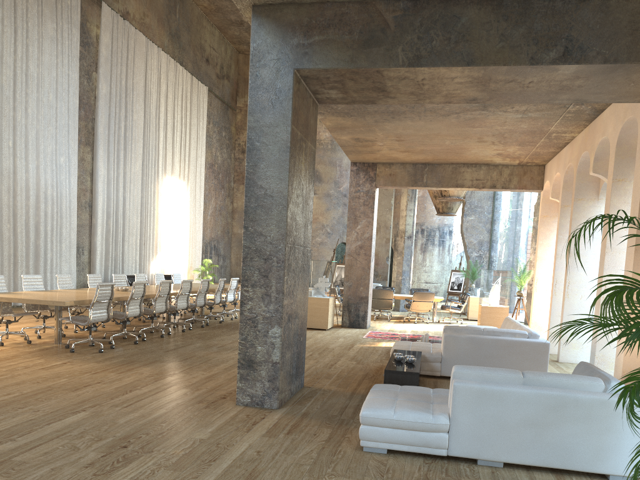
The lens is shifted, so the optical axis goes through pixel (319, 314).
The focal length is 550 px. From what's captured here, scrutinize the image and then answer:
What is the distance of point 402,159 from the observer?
12.1m

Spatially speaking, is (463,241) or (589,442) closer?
(589,442)

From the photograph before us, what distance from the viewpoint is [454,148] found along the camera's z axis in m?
10.7

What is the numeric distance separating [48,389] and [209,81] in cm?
2120

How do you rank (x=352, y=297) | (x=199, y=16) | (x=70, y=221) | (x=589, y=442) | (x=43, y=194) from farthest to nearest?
(x=199, y=16), (x=70, y=221), (x=43, y=194), (x=352, y=297), (x=589, y=442)

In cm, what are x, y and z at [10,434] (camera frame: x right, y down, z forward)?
(-242, 94, 429)

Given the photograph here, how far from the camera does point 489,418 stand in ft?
13.5

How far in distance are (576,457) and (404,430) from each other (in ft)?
4.11

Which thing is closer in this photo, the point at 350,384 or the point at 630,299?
the point at 630,299

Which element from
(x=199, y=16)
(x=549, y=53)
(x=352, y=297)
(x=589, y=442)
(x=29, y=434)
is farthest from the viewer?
(x=199, y=16)

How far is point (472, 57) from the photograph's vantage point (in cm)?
483

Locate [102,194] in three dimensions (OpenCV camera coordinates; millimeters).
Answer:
(-6526, -3583, 16456)

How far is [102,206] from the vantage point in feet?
54.2

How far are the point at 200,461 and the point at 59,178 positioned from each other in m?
13.1

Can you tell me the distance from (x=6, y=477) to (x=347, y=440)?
248 centimetres

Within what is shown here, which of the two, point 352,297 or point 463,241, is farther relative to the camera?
point 463,241

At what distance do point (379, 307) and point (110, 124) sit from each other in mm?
9870

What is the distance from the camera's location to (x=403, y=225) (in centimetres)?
1861

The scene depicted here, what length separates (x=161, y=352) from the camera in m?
8.29

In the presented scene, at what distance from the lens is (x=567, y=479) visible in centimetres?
397

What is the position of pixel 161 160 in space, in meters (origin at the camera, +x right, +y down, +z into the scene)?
(-5.73, -5.57, 19.86)

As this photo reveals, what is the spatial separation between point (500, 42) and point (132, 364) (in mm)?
5679

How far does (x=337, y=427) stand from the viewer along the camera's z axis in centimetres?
493
